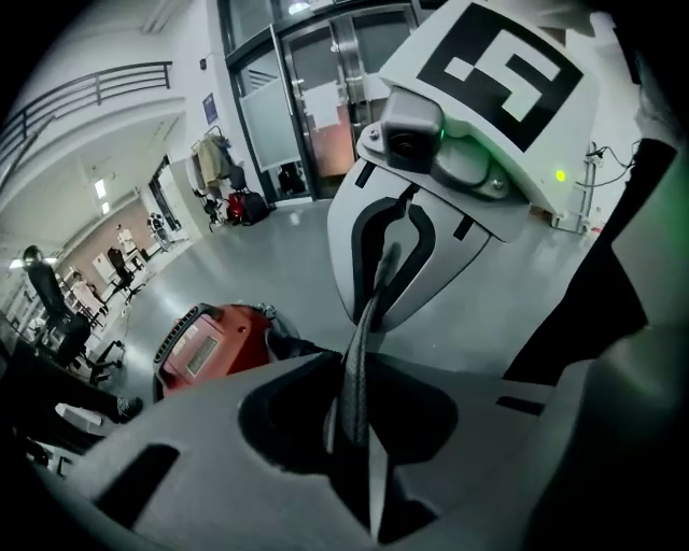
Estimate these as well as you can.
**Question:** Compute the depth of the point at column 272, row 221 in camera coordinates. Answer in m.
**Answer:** 2.14 m

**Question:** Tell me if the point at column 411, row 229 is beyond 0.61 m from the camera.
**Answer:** yes

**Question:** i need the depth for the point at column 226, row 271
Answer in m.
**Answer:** 1.33 m

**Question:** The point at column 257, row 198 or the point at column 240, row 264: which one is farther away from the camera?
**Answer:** the point at column 257, row 198

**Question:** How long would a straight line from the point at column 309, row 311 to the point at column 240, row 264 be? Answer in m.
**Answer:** 1.01 m

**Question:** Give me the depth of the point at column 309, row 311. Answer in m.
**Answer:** 0.83 m

